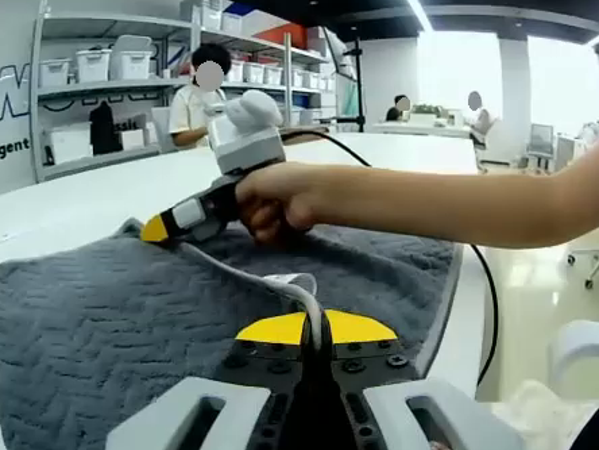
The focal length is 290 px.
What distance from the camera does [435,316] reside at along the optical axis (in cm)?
14.6

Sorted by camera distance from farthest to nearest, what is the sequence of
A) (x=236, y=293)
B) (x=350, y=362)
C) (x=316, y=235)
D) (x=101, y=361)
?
1. (x=316, y=235)
2. (x=236, y=293)
3. (x=101, y=361)
4. (x=350, y=362)

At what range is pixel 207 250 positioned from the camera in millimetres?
224

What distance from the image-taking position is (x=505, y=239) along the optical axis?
17.9cm

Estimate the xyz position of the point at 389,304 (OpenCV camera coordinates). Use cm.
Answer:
(5.2, 4.8, 15.9)

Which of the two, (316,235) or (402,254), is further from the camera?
(316,235)

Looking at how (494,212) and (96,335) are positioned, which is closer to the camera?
(96,335)

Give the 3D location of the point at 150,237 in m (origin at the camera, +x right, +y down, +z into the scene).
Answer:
(-0.131, 0.014, 0.229)

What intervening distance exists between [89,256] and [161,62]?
153.1 cm

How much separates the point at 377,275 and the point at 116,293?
17.5 cm

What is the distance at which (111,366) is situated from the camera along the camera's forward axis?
0.362 feet

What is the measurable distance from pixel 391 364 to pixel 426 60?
5.351m

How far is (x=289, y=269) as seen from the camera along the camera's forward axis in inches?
7.86

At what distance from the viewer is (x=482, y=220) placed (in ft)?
0.579

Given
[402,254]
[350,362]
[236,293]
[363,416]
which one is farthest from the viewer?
[402,254]

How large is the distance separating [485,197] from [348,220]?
103 millimetres

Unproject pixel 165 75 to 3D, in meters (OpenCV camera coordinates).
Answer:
(-0.735, -0.771, 1.256)

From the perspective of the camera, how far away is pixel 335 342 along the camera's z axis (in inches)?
3.48

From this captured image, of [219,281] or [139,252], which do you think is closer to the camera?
[219,281]

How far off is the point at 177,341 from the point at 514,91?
5262 millimetres

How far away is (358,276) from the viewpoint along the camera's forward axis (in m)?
0.188

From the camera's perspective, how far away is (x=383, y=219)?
0.196 metres

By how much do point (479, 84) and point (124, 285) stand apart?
5.211 m
